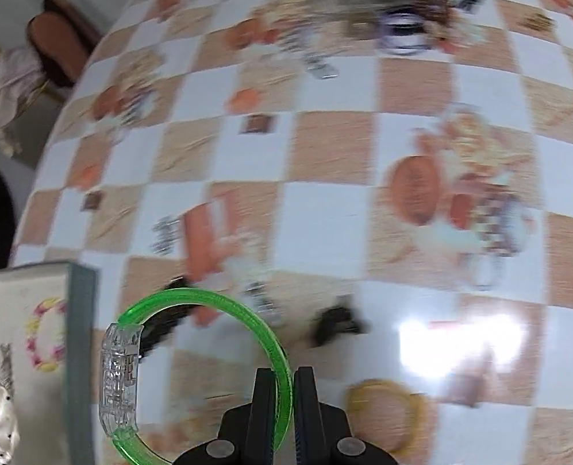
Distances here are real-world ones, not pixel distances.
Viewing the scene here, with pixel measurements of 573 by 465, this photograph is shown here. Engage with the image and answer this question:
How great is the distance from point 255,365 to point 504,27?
387 millimetres

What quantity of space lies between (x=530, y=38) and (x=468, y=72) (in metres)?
0.104

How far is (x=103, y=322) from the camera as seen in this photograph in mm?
269

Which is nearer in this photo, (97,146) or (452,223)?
(452,223)

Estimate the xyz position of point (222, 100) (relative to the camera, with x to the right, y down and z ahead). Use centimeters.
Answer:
(-5.8, -12.4, 30.9)

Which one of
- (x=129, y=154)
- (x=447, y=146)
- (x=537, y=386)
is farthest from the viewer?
(x=129, y=154)

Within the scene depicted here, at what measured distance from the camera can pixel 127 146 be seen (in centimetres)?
32.6

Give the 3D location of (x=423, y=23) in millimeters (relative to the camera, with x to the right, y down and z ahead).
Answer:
(125, -201, 271)

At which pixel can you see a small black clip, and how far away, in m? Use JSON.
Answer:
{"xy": [337, 327], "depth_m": 0.218}

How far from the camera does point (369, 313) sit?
21.5 centimetres

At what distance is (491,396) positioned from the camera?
0.578 ft

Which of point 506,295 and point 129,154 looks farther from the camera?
point 129,154

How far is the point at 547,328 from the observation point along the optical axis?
0.179 metres

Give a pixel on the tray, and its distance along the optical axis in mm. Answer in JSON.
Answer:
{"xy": [2, 301], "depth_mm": 315}

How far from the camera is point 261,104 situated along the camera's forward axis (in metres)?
0.295

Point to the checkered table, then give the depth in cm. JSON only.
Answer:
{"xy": [405, 128], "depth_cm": 25.1}

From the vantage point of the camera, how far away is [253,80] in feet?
1.009

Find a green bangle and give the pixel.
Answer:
(198,301)

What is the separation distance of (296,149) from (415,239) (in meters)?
0.112

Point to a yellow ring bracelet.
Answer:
(385, 415)

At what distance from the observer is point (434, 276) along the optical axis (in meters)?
0.212

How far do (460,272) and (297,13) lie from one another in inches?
12.04
